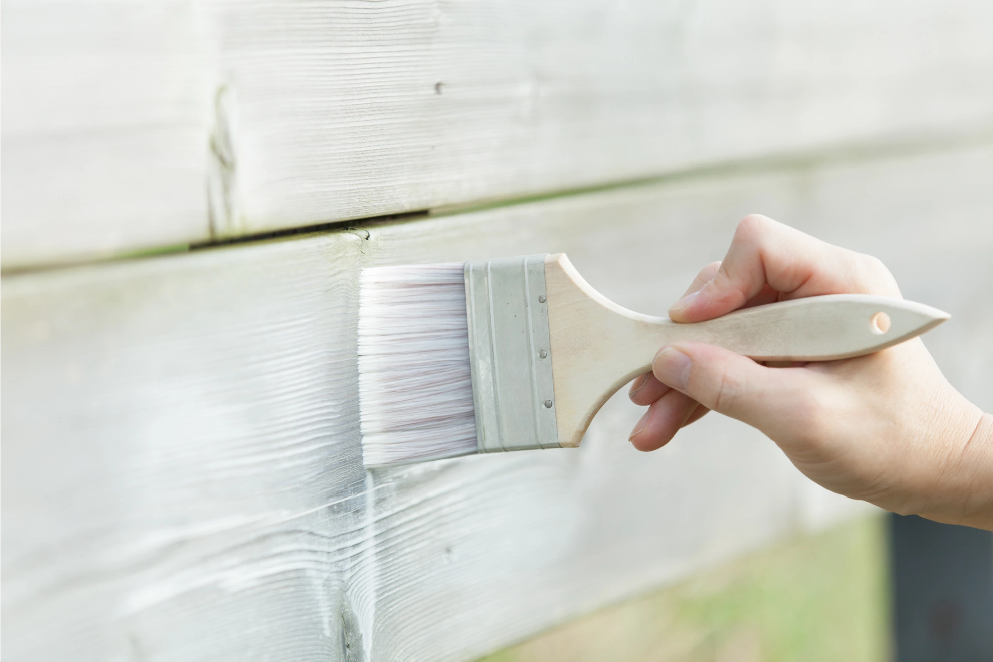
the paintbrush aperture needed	6.7 cm
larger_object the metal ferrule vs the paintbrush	The paintbrush
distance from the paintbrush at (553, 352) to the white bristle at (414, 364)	5.1 cm
